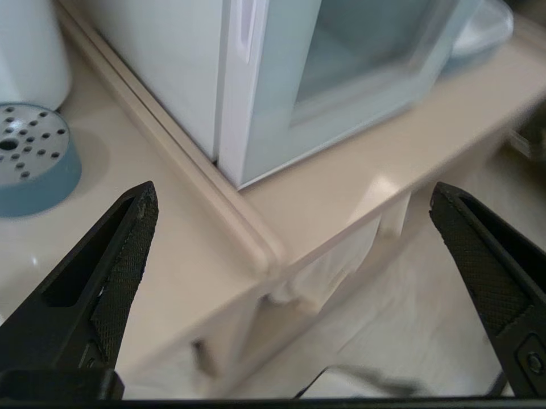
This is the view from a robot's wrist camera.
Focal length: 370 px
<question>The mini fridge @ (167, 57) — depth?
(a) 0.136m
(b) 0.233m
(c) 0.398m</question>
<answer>(c) 0.398m</answer>
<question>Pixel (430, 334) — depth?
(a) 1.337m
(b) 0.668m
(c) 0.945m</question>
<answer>(a) 1.337m</answer>
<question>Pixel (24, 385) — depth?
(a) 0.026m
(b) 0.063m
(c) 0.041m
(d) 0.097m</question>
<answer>(b) 0.063m</answer>
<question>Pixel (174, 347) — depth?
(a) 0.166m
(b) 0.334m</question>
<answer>(b) 0.334m</answer>
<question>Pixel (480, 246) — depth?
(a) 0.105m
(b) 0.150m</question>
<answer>(a) 0.105m</answer>
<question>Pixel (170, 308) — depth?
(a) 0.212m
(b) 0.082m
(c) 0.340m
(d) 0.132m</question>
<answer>(c) 0.340m</answer>
